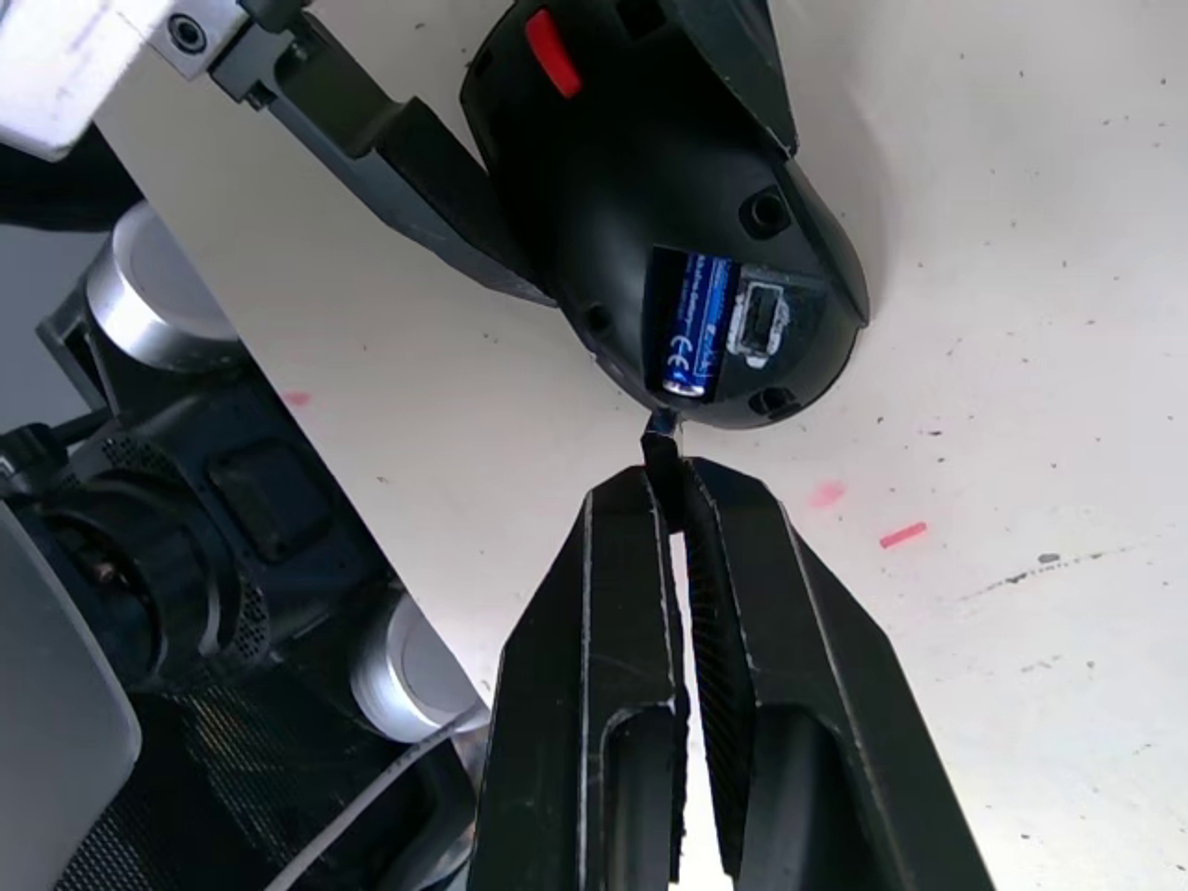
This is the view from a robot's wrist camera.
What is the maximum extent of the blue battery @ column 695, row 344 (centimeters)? ~3.2 cm
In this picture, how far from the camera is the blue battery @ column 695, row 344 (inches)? ~6.2 in
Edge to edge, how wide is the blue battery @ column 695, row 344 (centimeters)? ~1.0 cm
